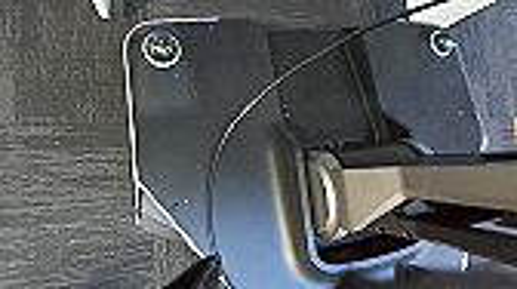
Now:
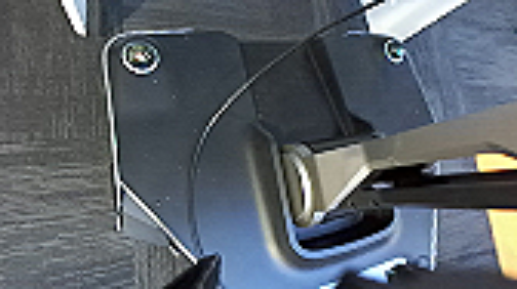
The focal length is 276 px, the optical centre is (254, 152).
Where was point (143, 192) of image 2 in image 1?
[161, 194]
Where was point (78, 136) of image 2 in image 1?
[102, 121]
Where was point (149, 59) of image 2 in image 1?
[170, 53]
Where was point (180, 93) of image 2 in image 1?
[201, 89]
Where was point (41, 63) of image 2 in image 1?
[66, 44]
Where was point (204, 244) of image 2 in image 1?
[220, 249]
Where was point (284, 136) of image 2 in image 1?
[309, 137]
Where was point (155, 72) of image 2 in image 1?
[176, 66]
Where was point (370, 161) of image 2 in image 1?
[406, 189]
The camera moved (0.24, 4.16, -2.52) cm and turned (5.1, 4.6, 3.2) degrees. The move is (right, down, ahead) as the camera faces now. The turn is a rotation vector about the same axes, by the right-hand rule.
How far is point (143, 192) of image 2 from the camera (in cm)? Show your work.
Match in image 1: (161, 194)
Lens distortion: small
Without the rotation = (161, 194) rotated by (-5.1, -4.6, -3.2) degrees = (137, 227)
Shift in y = 227 - 192 = 35 px
Pixels from centre = 227 - 152 = 75 px
Depth = (focal length * move down - pixels from centre * move ahead) / shift = (276 * 4.16 - 75 * (-2.52)) / 35 = (1148.16 - (-189)) / 35 = 1337.16 / 35 = 38.2 cm
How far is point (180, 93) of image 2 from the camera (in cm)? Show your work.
Match in image 1: (201, 89)
Lens distortion: small
Without the rotation = (201, 89) rotated by (-5.1, -4.6, -3.2) degrees = (176, 117)
Shift in y = 117 - 93 = 24 px
Pixels from centre = 117 - 152 = -35 px
Depth = (focal length * move down - pixels from centre * move ahead) / shift = (276 * 4.16 - (-35) * (-2.52)) / 24 = (1148.16 - 88.2) / 24 = 1059.96 / 24 = 44.2 cm
